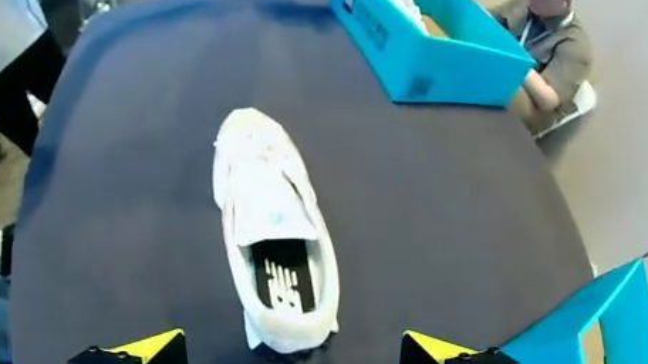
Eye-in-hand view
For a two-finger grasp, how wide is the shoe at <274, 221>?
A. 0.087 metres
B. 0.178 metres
A.
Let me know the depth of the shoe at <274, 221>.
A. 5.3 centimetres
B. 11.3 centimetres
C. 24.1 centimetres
C.
